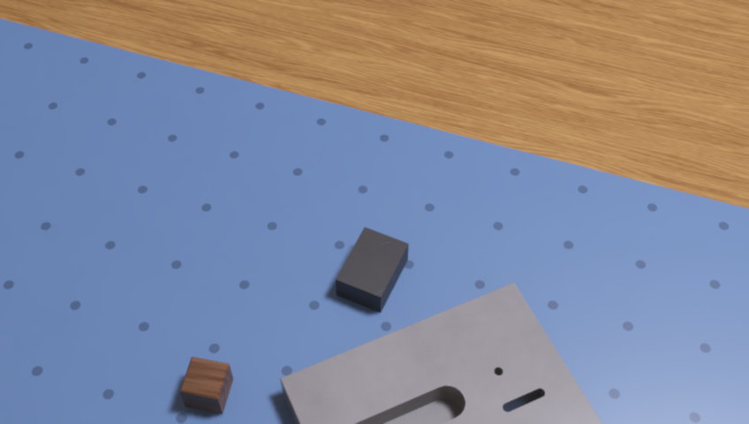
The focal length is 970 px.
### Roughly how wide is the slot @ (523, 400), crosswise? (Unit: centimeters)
0.6

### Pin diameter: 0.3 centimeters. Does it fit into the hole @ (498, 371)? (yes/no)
yes

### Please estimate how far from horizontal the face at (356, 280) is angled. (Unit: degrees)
0

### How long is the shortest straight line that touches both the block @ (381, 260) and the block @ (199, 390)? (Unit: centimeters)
9.3

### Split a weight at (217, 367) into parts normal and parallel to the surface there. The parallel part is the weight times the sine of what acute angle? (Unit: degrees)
1

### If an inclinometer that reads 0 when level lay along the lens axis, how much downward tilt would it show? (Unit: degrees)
55

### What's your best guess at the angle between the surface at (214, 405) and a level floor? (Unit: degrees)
90

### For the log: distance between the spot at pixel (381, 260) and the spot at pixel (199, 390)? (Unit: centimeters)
15.2

